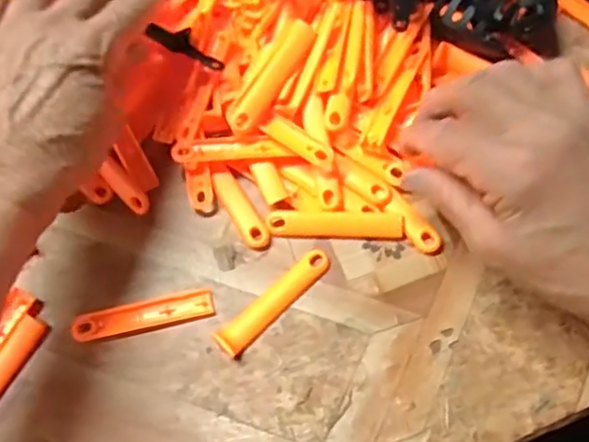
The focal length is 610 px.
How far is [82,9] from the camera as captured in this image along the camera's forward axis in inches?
12.21

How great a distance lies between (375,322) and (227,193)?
113 mm

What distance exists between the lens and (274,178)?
0.358 meters

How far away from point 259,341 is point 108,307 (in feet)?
0.286

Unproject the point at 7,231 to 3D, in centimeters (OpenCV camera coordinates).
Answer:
(-12.1, 0.5, 26.0)

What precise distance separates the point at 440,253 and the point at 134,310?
17.1 cm

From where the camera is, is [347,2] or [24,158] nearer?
[24,158]

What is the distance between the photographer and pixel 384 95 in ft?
1.173

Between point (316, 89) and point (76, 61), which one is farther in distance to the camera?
point (316, 89)

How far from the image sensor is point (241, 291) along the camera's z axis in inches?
13.38

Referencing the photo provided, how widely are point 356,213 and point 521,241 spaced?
0.346ft

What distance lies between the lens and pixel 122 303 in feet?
1.116

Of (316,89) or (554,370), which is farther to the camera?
(316,89)

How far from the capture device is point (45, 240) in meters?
0.360

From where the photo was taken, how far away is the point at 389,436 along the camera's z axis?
1.012 ft

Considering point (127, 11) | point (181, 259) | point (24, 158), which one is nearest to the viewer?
point (24, 158)

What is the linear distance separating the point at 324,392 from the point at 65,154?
0.173 metres

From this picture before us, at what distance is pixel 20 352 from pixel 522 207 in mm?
265

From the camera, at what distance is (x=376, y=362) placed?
32.2 centimetres

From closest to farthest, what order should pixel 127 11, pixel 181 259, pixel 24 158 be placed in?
pixel 24 158 → pixel 127 11 → pixel 181 259

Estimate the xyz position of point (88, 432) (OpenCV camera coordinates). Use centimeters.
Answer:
(-10.6, 10.9, 31.6)

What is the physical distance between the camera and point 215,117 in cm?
36.1

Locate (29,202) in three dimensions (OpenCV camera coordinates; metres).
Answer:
(-0.116, -0.008, 0.270)
